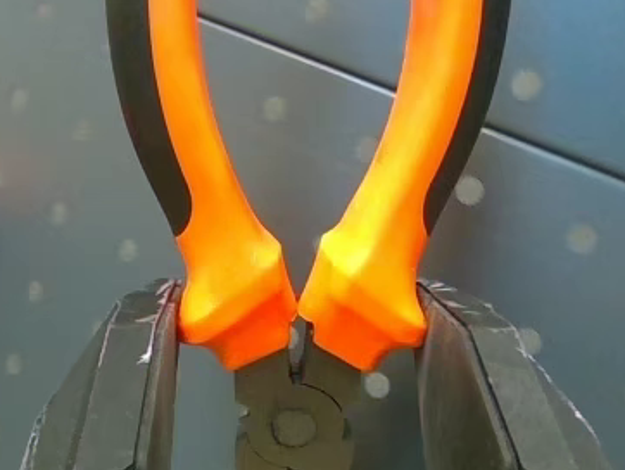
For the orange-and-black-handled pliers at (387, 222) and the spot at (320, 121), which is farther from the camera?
the spot at (320, 121)
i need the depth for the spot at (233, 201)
11.8 centimeters
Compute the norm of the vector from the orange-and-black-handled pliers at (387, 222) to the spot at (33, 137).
11.9 centimeters
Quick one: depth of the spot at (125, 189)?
18.0 centimeters
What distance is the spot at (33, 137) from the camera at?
18.9 centimeters
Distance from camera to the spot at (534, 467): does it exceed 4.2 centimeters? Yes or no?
yes
